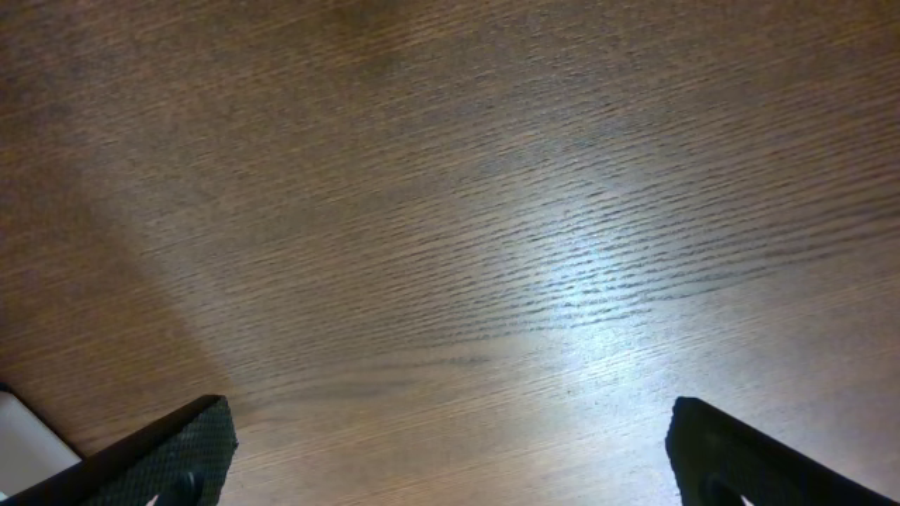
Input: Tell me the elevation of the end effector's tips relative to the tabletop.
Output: 0.086 m
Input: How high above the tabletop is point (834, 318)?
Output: 0.000 m
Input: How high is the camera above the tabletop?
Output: 0.151 m
